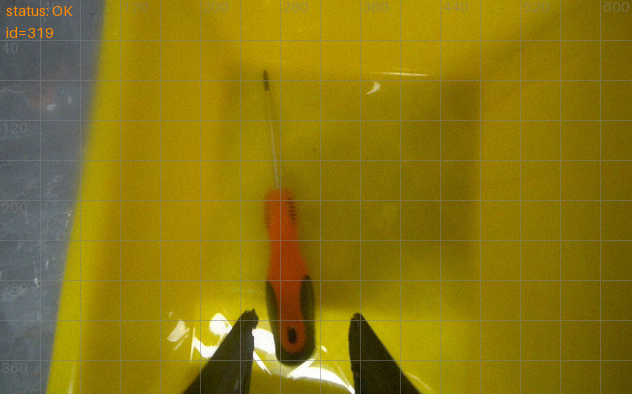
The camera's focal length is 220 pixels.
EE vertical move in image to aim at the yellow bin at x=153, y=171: Up
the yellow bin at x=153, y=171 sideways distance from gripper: 6 cm to the left
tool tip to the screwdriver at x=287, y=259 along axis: 3 cm
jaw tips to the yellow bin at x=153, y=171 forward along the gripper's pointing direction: 2 cm
